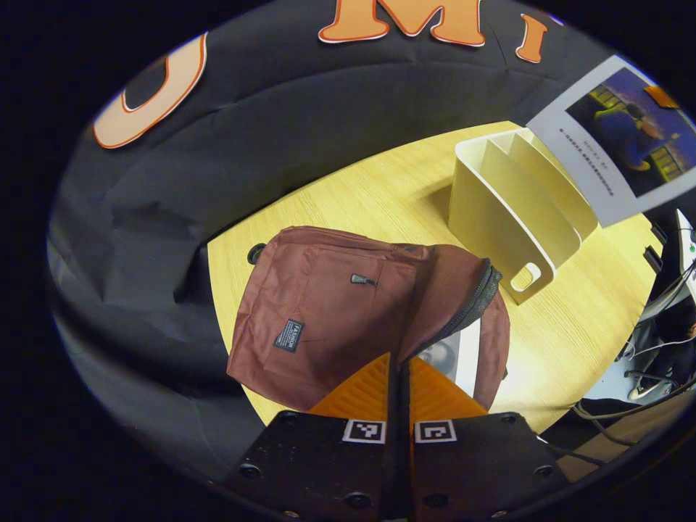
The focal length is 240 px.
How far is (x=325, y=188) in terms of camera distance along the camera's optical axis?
531 mm

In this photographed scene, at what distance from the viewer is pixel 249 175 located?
1.346 ft

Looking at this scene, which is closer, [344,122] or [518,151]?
[518,151]

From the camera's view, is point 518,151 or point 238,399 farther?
point 238,399

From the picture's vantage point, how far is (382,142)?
1.650 feet

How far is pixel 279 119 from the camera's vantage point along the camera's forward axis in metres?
0.33

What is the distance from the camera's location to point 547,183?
0.902 ft

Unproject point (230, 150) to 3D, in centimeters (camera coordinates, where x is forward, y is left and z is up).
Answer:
(33.5, 22.1, 22.0)

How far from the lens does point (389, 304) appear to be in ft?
1.02

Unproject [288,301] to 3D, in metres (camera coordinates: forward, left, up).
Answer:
(0.322, 0.086, -0.064)

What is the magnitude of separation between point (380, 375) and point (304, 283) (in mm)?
235

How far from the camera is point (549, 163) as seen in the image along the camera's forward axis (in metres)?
0.24

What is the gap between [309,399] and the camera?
0.25 meters

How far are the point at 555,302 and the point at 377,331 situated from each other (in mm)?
324

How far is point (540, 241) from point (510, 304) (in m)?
0.14

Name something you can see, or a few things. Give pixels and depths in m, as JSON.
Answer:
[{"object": "bookshelf", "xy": [520, 210], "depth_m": 0.297}]

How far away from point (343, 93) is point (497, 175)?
1.065 ft

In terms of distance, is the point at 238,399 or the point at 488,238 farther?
the point at 238,399
